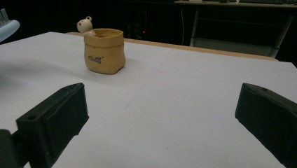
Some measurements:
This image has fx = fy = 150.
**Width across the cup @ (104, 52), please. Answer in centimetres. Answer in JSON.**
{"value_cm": 7.8}

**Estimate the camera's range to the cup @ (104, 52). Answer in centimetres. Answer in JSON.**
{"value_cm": 28.7}

